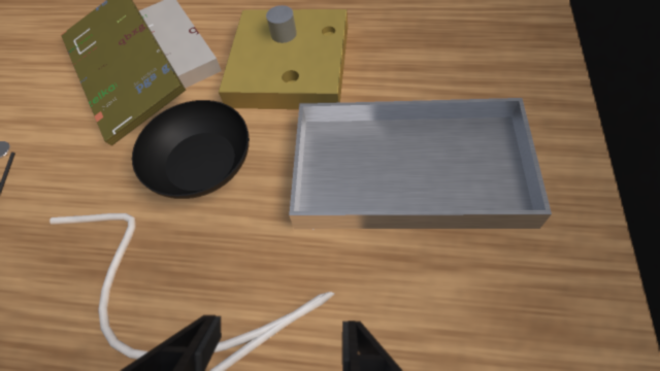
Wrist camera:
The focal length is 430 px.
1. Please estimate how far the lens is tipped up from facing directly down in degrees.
31°
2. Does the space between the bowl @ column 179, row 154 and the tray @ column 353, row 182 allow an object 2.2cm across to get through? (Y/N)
Y
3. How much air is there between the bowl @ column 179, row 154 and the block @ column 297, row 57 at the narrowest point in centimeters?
1.4cm
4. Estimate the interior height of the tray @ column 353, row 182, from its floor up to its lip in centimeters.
1.9cm
